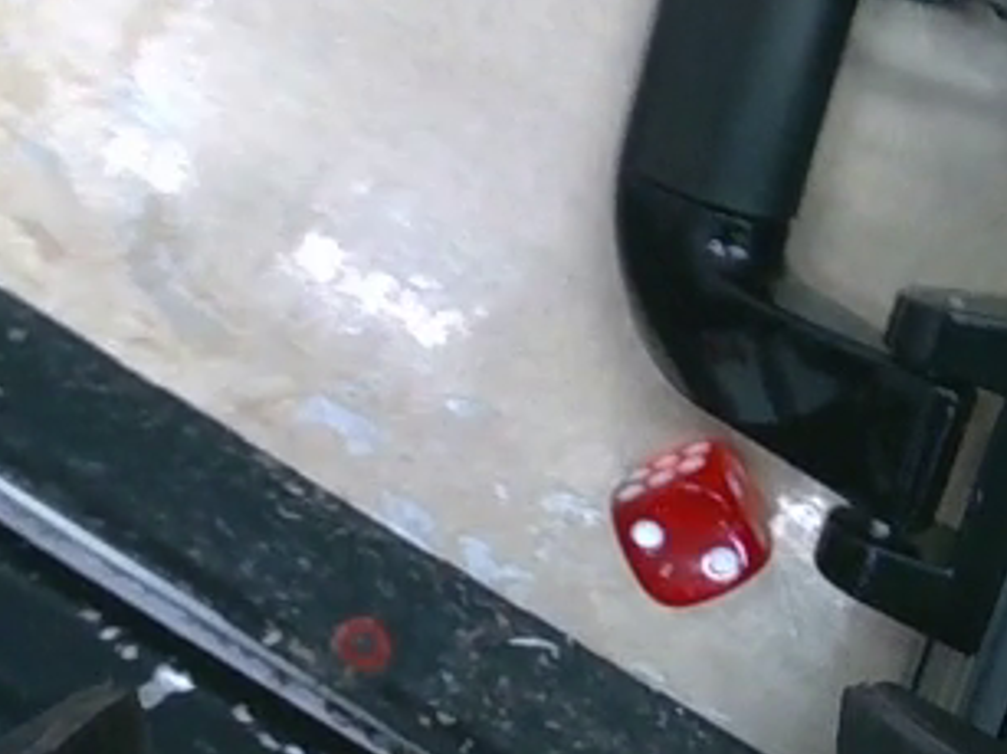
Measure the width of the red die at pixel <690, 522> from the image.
Something like 2.0 cm.
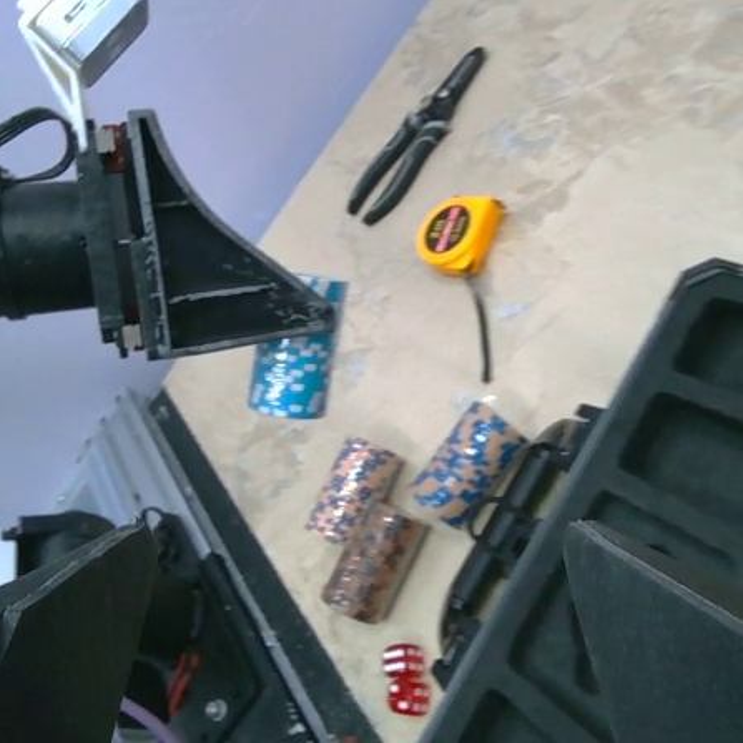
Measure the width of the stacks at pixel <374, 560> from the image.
Something like 4.0 cm.
